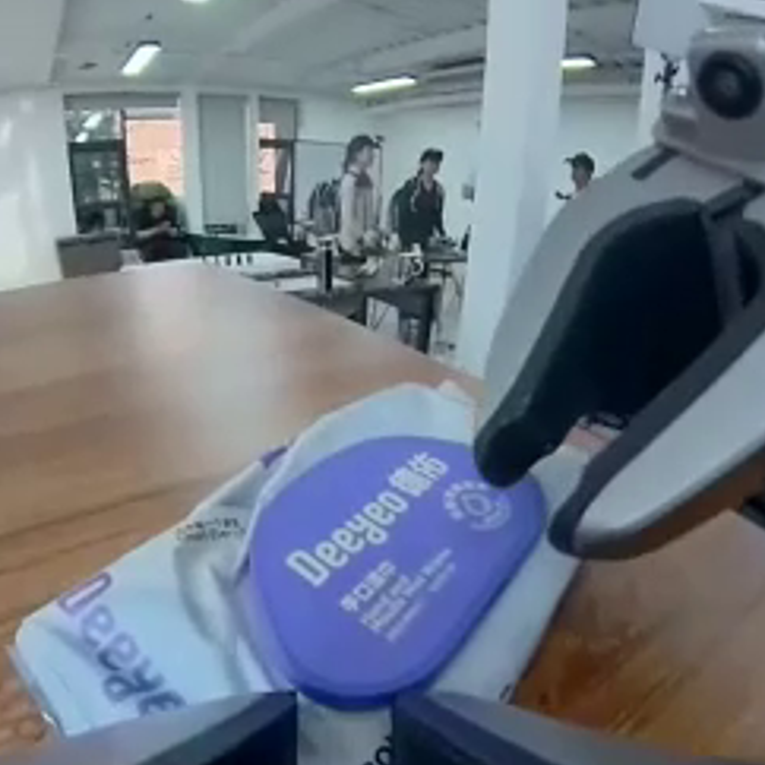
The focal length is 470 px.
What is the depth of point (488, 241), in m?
1.981
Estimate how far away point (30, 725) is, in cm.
11.2
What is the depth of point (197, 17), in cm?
326.9
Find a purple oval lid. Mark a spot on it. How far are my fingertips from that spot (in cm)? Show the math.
Where the fingertips would meet: pixel (378, 671), depth ~ 11.0 cm
Purple oval lid: pixel (377, 561), depth ~ 13.5 cm
Forward = object depth - fingertip depth = 13.5 - 11.0 = 2.5 cm
Right of the fingertips ~ 0.1 cm
Down from the fingertips ~ -2.2 cm
Straight-line distance = sqrt(forward**2 + right**2 + down**2) = sqrt(2.5**2 + 0.1**2 + (-2.2)**2) = 3.3 cm
